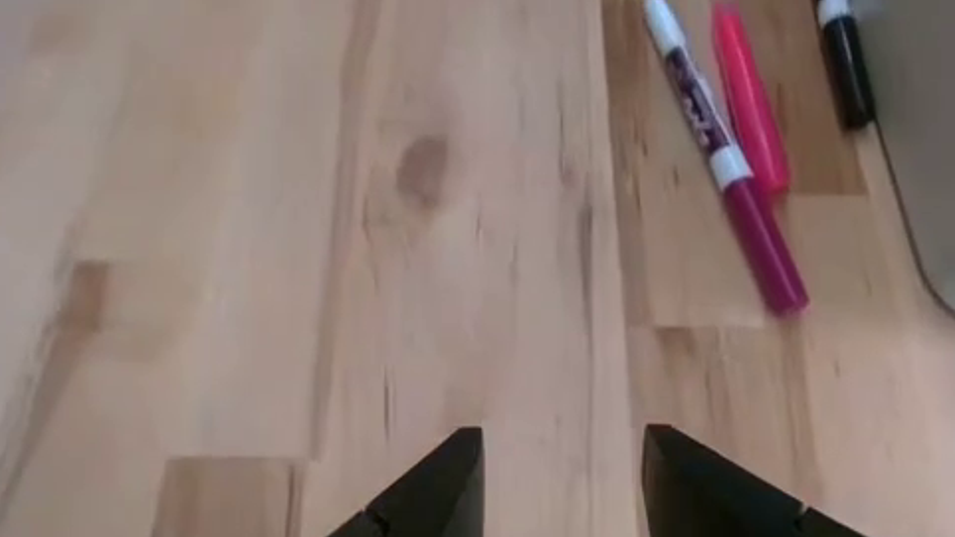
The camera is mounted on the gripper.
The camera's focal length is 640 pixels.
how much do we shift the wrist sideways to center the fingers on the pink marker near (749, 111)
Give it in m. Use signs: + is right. 0.073
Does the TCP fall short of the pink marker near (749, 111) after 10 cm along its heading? yes
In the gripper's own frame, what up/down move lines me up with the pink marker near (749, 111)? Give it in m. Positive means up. 0.053
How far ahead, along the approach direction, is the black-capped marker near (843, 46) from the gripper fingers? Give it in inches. 6.4
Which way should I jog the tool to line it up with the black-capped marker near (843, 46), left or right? right
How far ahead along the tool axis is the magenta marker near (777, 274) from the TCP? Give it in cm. 9.6
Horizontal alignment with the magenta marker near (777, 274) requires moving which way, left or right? right
